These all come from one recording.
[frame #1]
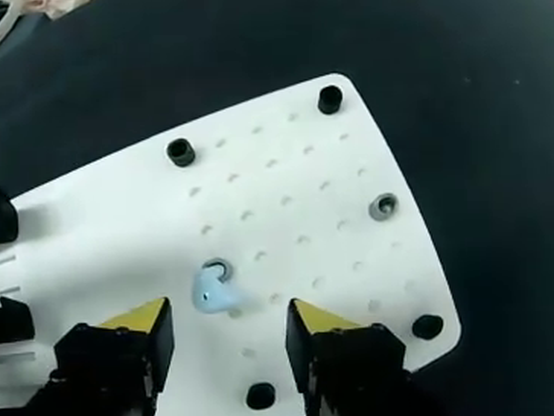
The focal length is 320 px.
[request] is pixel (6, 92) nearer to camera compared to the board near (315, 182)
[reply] No
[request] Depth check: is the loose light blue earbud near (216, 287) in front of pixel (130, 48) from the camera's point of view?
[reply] Yes
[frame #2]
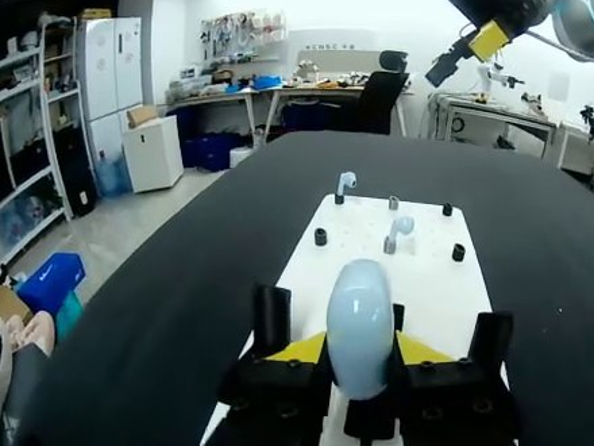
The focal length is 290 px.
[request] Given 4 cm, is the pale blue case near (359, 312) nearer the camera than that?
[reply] No
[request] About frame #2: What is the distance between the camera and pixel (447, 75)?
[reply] 26.7 cm.
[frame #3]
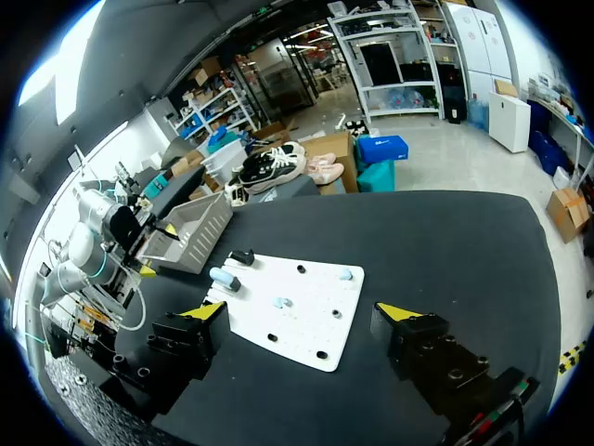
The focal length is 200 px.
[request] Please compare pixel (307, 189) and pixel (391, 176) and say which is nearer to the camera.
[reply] Pixel (307, 189).
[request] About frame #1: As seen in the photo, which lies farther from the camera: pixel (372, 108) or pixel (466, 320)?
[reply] Pixel (372, 108), I'd say.
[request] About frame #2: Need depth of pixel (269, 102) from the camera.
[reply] Pixel (269, 102) sits about 290.0 cm away.
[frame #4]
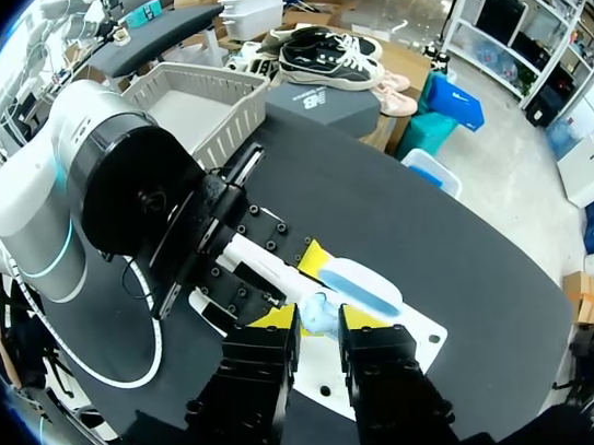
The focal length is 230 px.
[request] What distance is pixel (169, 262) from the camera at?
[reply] It's about 12.4 cm away.
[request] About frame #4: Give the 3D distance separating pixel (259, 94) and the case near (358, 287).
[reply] roughly 30.8 cm
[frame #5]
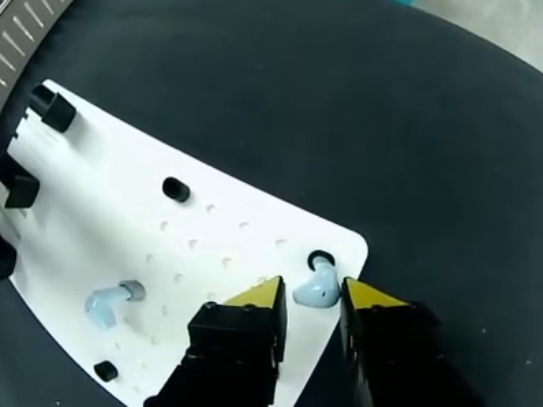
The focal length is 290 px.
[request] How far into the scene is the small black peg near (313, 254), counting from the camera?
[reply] I'd estimate 12.7 cm.
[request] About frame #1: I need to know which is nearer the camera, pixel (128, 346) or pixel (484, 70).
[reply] Pixel (128, 346).
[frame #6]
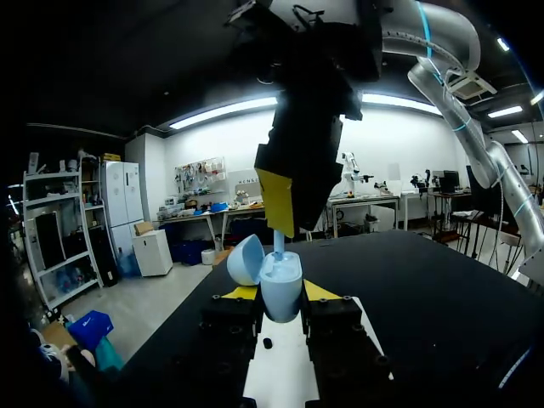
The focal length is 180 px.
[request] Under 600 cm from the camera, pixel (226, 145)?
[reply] Yes
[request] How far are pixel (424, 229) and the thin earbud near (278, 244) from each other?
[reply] Roughly 376.1 cm in a straight line.
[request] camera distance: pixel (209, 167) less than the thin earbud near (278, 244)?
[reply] No
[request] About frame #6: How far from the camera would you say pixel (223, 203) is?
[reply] Pixel (223, 203) sits about 287.7 cm away.
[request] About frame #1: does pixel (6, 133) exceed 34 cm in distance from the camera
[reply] No
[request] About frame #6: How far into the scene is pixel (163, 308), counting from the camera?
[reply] It's about 129.3 cm away.
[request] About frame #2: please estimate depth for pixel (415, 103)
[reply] Estimated at 261.0 cm.
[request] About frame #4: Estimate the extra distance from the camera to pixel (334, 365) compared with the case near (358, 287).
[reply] I'd say 12.1 cm.
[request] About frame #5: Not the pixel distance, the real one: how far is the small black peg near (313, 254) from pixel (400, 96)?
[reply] Somewhere around 11.0 cm.
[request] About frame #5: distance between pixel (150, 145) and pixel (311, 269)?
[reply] Estimated: 11.3 cm.
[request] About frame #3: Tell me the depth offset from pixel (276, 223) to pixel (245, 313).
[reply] Something like -14.4 cm.
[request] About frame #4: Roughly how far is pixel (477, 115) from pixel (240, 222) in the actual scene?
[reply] Somewhere around 130.0 cm.
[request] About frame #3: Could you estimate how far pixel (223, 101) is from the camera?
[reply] Approximately 299.7 cm.
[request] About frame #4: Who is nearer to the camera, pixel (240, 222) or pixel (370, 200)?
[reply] It looks like pixel (240, 222) is nearer.
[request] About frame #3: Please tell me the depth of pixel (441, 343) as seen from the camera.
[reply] 5.2 cm, roughly.
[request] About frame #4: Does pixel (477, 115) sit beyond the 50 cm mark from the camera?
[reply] Yes
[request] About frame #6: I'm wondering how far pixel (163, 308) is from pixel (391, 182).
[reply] ~331.3 cm
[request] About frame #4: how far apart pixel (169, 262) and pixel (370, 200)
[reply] 26.0 cm
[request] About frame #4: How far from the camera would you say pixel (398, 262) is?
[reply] Approximately 27.1 cm.
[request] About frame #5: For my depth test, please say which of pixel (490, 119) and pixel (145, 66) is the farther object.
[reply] Pixel (145, 66), I'd say.
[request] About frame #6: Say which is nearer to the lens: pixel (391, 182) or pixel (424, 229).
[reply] Pixel (391, 182), I think.
